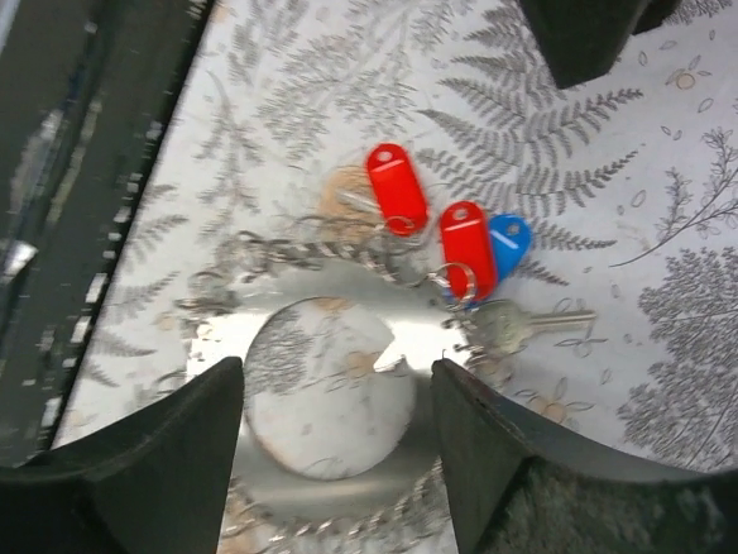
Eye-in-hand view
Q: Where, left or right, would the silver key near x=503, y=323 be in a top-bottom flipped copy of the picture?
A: right
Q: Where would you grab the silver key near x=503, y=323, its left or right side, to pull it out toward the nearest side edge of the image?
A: right
